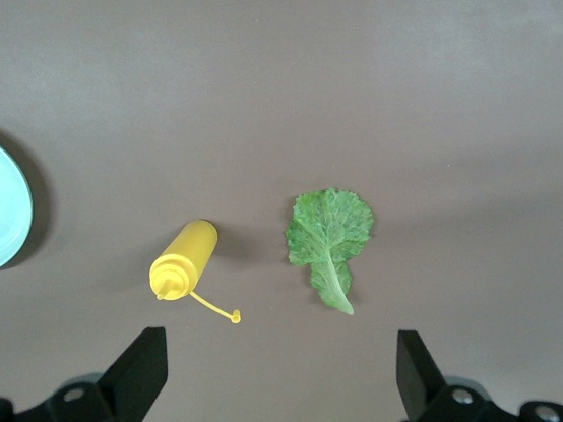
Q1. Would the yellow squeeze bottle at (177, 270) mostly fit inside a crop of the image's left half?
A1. Yes

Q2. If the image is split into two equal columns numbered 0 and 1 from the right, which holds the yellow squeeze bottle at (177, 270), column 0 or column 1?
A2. Column 1

